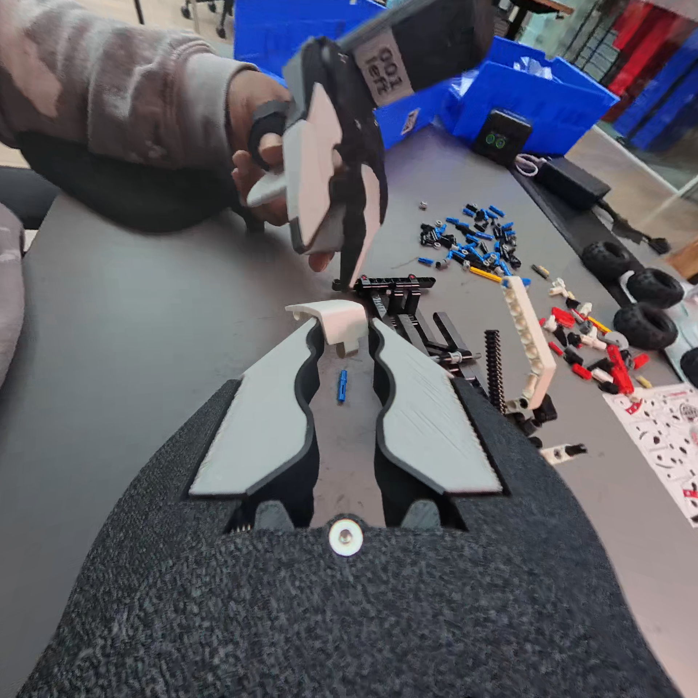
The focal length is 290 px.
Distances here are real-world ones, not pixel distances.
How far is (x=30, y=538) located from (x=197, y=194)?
0.268 meters

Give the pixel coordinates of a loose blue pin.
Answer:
(342,385)

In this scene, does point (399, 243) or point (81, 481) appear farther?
point (399, 243)

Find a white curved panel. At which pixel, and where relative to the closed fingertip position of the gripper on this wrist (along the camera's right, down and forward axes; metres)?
(332,319), offset (-0.007, 0.002, -0.026)

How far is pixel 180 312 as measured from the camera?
0.720 ft

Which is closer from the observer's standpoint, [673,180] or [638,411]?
[638,411]

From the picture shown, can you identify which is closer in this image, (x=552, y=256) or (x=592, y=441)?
(x=592, y=441)

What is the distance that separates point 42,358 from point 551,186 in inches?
26.58

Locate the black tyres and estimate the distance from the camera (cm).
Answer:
[646,325], 29.7 cm

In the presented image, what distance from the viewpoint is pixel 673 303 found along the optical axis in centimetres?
33.9

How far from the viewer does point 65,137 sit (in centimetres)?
25.6

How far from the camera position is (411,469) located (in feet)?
0.221

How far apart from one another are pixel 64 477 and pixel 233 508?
6.30 inches

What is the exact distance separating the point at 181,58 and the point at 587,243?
0.513 m

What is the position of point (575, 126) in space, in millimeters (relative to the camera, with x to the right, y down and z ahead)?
(418, -411, 541)

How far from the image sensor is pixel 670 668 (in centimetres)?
16.5

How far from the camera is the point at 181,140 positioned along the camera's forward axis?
0.253 meters

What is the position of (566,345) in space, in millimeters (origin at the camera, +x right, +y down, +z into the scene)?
(216, -3, 290)

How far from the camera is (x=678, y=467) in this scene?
24.1cm

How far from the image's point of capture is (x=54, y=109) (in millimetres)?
234
